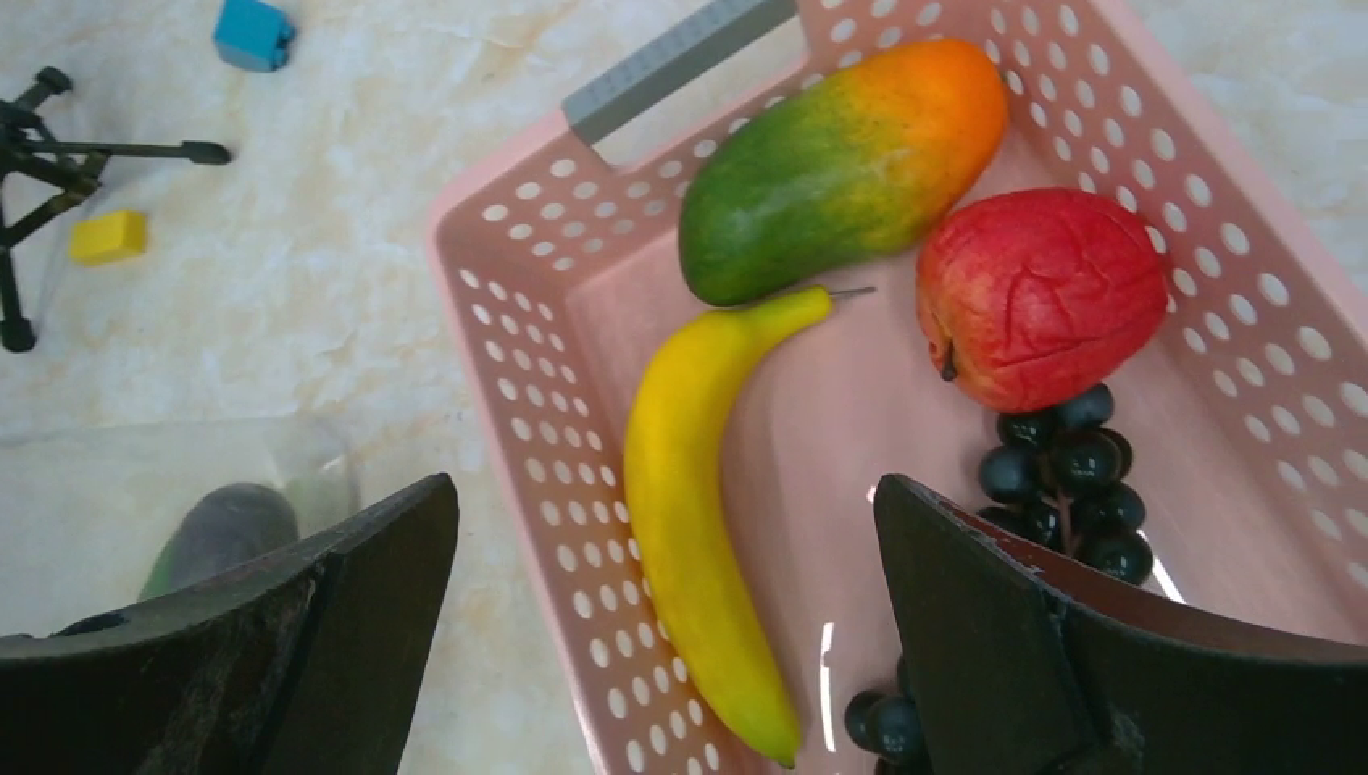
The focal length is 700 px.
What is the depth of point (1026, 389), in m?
0.20
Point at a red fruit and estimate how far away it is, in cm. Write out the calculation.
Location: (1042, 294)
Opposite edges: (1009, 195), (1075, 394)
Size in pixels = sqrt((1075 - 1009)^2 + (394 - 195)^2) = 210 px
Actual size: about 5.9 cm
Depth = focal length * actual size / size in pixels = 700 * 5.9 / 210 = 19.7 cm
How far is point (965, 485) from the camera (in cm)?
24.3
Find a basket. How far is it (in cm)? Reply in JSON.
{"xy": [1241, 394], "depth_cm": 19.5}
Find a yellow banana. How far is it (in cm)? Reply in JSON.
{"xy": [705, 362], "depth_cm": 24.9}
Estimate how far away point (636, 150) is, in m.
0.30
